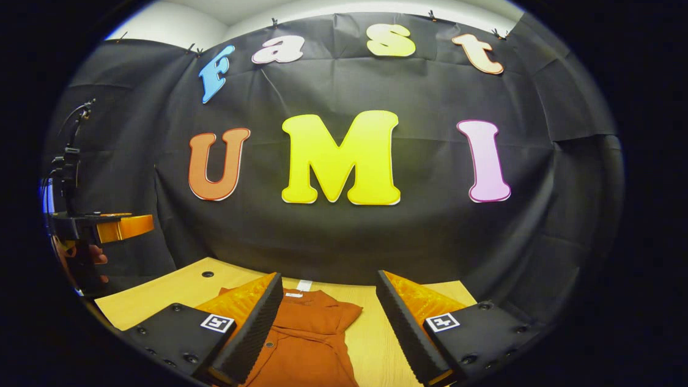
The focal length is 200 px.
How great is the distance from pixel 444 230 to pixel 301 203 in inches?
17.99

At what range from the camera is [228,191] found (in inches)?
24.33

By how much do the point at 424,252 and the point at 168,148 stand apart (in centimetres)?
120.9

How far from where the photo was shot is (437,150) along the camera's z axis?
0.53 metres

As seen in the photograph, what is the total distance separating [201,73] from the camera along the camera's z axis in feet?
2.12

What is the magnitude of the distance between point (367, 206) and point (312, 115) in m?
0.37

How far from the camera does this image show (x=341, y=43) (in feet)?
1.88

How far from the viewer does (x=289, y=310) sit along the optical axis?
45.5 cm

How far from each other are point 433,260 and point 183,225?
1071mm

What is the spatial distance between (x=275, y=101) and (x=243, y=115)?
0.457ft

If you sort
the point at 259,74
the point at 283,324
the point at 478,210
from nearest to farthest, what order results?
the point at 283,324
the point at 478,210
the point at 259,74

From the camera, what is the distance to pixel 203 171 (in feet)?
2.04

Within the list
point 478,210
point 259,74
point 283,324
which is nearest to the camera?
point 283,324

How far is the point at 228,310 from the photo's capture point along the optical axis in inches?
2.93

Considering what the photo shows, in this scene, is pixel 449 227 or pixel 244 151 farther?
pixel 244 151

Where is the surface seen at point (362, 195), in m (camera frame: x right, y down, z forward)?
(0.053, 0.006, 0.557)

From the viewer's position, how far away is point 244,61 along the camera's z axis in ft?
2.02

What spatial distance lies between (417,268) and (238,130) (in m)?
0.84

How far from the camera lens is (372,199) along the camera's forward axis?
554 mm

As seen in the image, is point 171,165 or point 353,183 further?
point 171,165

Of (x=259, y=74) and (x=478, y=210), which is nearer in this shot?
(x=478, y=210)

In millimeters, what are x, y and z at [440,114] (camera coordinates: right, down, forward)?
(316, -284, 528)

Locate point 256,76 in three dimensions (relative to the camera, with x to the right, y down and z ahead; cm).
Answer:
(-34.7, -54.0, 60.2)
